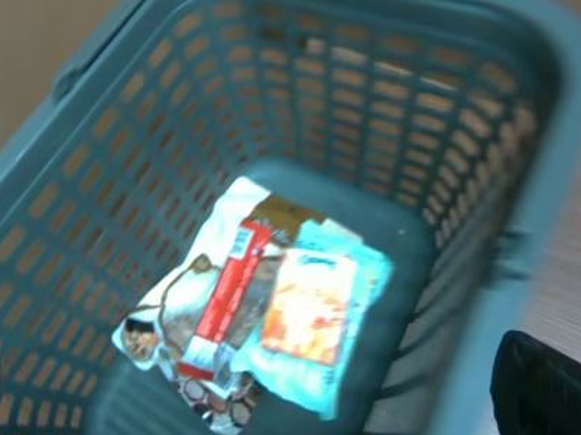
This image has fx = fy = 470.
- the teal pack range from camera: 32.8cm
- left or right the teal pack: right
